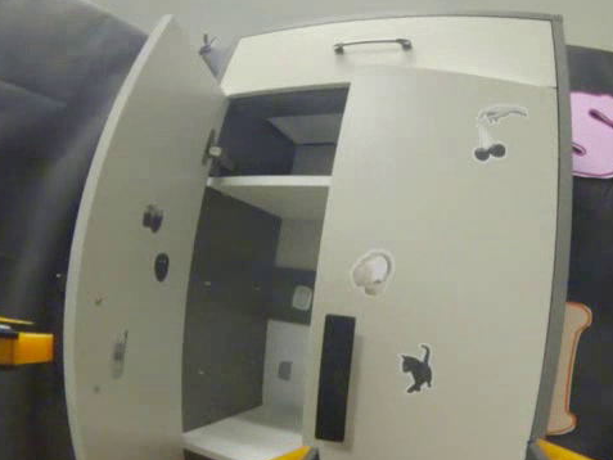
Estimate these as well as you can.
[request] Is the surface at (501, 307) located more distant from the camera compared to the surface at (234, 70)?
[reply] No.
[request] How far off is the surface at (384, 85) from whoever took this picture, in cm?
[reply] 52.2 cm.
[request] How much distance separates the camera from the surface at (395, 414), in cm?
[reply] 40.7 cm.
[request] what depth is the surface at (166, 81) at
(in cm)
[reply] 48.9 cm.
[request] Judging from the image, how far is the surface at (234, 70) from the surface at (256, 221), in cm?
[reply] 31.4 cm.
